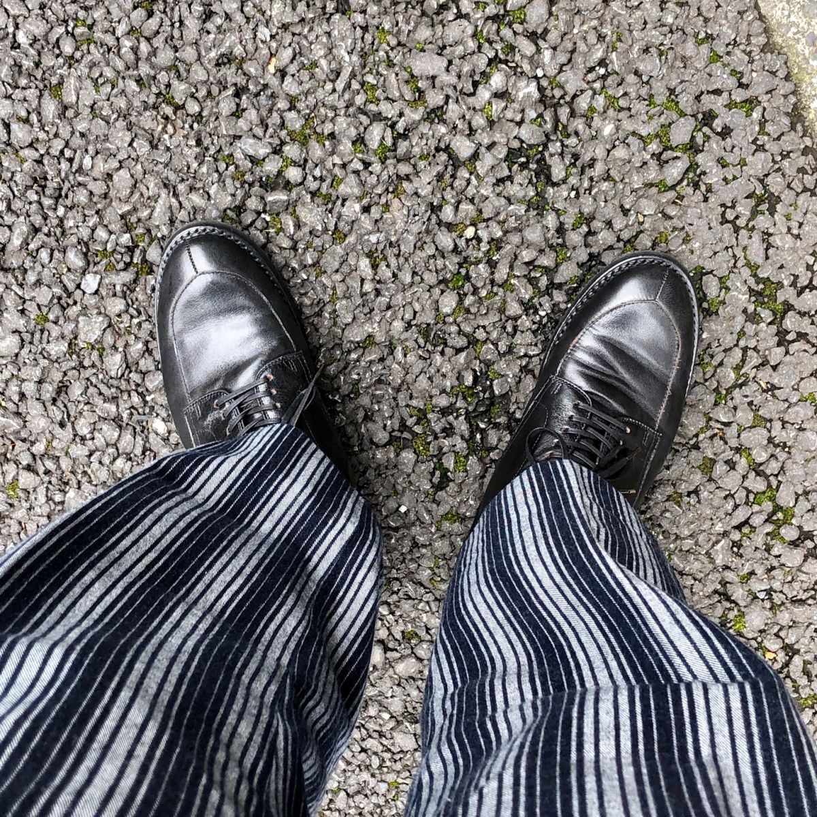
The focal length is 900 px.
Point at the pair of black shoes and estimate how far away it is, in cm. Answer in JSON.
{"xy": [564, 411], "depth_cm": 67.5}
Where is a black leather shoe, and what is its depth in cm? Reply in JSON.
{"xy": [612, 377], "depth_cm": 69.2}
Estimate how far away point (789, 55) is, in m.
0.642
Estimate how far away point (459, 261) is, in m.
0.664
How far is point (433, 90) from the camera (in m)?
0.650
